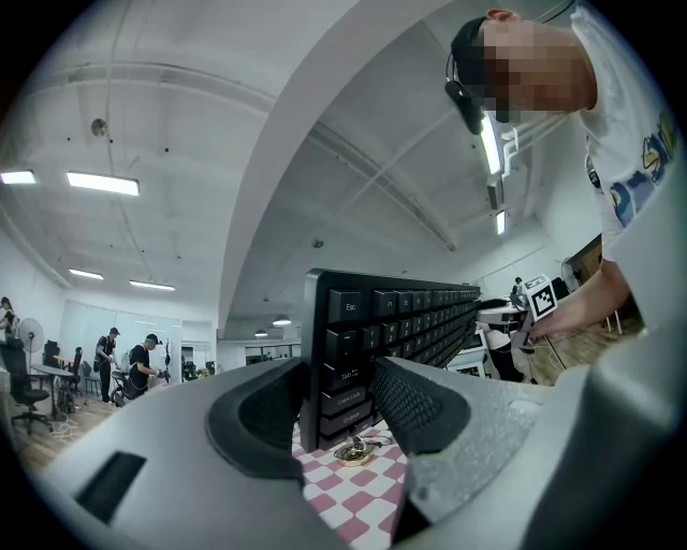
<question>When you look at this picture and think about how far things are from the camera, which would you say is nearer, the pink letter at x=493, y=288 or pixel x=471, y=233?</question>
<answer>I can't spot any pink letter.</answer>
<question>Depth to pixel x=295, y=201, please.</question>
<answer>2.60 meters</answer>
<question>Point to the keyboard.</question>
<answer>x=360, y=334</answer>
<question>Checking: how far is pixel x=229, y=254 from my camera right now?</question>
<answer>1.39 meters</answer>
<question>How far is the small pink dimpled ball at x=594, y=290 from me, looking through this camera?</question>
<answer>The camera can't see the small pink dimpled ball from here.</answer>
